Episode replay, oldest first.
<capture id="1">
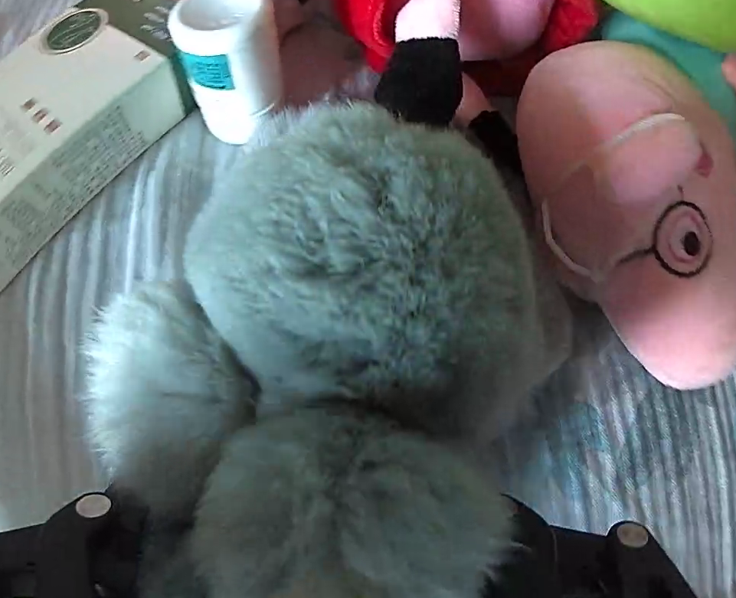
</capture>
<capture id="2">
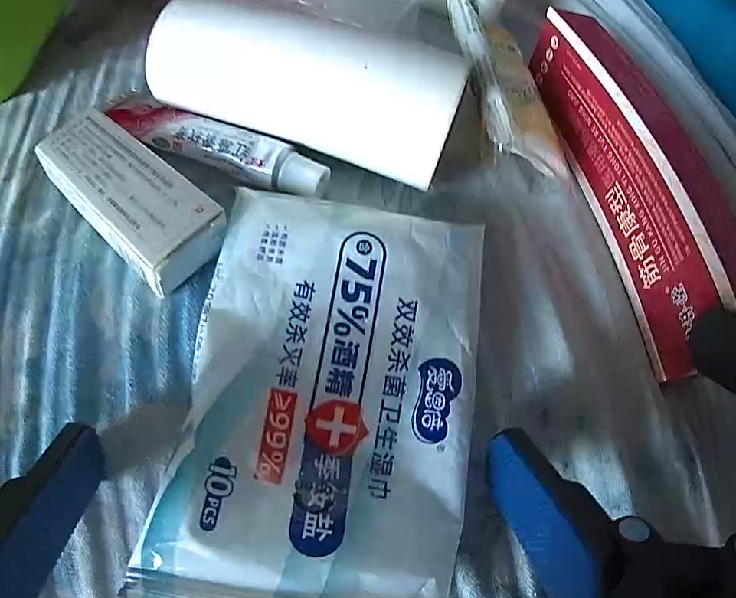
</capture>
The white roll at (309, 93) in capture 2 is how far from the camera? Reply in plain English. 4.3 inches or so.
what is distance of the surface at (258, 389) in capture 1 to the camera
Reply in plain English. Roughly 3.0 inches from the viewpoint.
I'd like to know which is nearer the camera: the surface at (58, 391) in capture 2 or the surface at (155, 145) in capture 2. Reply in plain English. The surface at (58, 391) in capture 2 is the nearer one.
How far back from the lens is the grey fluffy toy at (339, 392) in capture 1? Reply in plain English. Depth: 2.9 inches.
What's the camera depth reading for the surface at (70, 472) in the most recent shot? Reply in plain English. About 3.1 inches from the camera.
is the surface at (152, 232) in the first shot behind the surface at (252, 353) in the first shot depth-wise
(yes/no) yes
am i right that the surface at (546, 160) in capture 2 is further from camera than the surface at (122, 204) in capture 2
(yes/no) yes
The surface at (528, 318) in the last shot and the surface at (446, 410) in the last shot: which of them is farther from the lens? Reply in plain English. That would be the surface at (528, 318) in the last shot.
